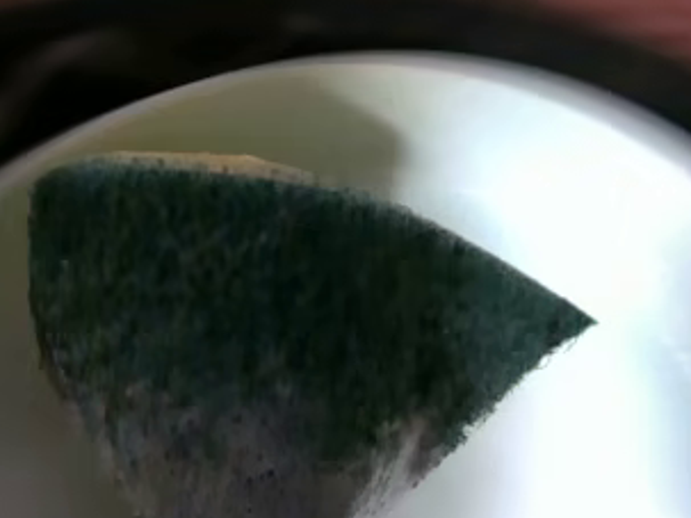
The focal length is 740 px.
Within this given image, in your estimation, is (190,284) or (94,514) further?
(94,514)

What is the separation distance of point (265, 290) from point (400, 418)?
0.060 feet

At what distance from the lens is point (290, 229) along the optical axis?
0.070 m

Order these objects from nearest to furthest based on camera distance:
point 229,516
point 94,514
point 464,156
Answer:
1. point 229,516
2. point 94,514
3. point 464,156

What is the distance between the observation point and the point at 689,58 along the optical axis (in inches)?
6.22

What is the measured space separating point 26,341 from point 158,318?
4.4cm

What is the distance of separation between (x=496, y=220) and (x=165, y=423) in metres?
0.086

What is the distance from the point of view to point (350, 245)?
72 mm

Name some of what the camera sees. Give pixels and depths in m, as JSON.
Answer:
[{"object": "green sponge", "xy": [281, 329], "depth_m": 0.071}]

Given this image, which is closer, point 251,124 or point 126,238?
point 126,238

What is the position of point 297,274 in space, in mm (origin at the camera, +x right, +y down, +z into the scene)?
(-5, 2, 71)

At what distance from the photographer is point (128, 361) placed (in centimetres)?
7.1

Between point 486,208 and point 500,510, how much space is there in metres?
0.054

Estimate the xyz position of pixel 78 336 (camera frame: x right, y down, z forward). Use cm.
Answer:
(-2.7, 0.8, 7.2)

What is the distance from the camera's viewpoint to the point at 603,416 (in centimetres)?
14.3

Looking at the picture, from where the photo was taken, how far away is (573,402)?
0.461 feet

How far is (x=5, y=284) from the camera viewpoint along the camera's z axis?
0.102 m

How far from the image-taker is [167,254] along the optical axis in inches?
2.80
